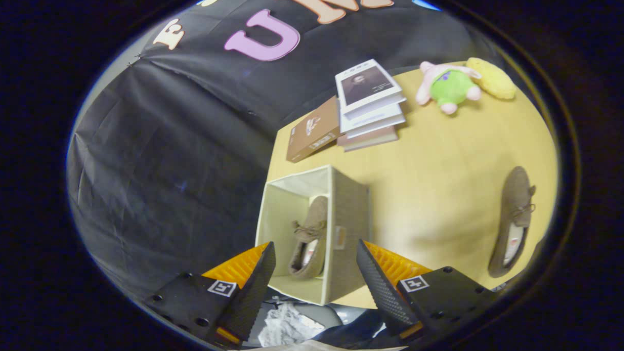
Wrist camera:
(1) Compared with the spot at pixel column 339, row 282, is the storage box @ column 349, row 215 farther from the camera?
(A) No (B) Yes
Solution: B
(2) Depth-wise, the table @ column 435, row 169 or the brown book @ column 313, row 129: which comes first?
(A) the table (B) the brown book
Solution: A
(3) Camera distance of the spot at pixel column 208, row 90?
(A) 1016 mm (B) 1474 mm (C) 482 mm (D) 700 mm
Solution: D
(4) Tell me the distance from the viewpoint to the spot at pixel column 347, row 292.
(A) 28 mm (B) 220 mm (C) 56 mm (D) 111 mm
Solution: B
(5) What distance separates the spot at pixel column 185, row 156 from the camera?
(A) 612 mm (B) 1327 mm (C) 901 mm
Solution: A
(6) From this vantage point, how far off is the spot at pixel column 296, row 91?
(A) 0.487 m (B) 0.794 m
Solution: B
